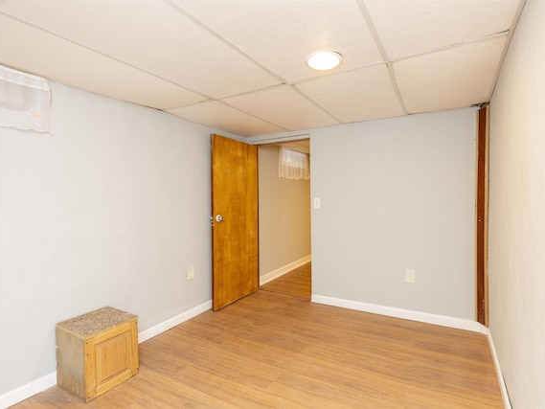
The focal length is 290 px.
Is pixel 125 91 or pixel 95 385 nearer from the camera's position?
pixel 95 385

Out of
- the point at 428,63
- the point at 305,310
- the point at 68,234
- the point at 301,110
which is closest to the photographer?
the point at 428,63

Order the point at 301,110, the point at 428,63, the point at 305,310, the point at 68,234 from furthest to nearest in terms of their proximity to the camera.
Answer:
the point at 305,310 → the point at 301,110 → the point at 68,234 → the point at 428,63

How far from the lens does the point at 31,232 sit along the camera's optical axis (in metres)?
1.89

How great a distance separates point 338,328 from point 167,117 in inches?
101

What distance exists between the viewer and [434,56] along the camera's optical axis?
5.23 ft

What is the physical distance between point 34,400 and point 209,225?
6.14 feet

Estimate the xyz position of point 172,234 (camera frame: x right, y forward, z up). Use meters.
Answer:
(-0.96, 2.84, -0.29)

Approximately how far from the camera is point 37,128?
1.91 meters

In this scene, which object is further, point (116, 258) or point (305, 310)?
point (305, 310)

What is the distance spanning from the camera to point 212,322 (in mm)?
2880

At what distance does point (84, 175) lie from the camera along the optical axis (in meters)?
2.16

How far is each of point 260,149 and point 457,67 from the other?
267cm

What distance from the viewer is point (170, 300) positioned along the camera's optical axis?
9.21 ft

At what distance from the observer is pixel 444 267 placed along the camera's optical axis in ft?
8.65

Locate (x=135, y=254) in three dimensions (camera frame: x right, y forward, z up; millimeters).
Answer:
(-1167, 2520, -427)

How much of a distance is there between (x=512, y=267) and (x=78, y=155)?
2.81m

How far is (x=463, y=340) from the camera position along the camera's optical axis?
7.71 feet

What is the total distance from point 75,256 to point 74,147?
0.77m

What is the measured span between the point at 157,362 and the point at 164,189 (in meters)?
1.45

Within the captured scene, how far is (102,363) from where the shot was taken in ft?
6.14

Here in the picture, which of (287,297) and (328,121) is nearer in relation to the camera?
(328,121)

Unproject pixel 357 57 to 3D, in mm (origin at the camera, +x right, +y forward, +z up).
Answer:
(492, 1628, 840)
